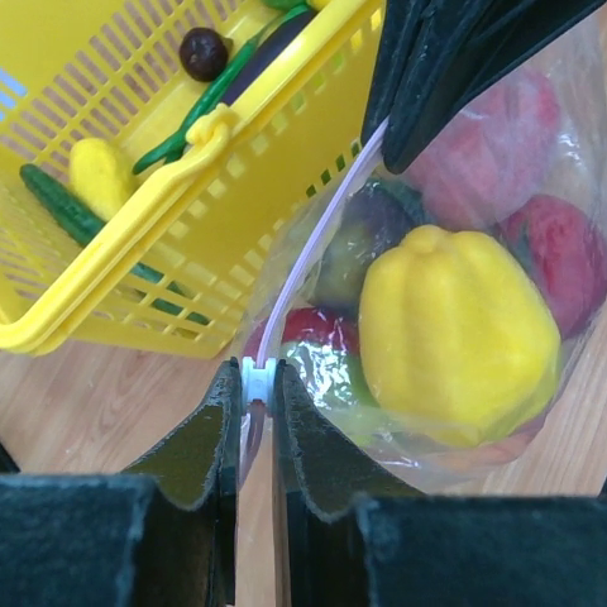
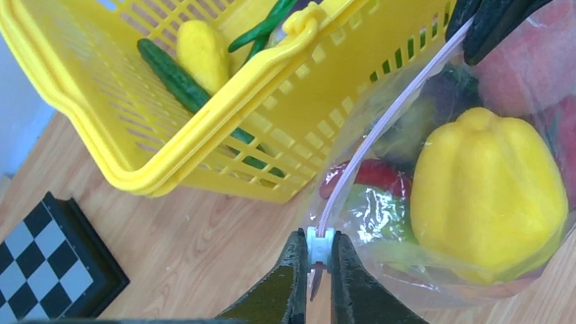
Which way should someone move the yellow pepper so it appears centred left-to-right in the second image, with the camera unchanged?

left

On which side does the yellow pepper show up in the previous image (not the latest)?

right

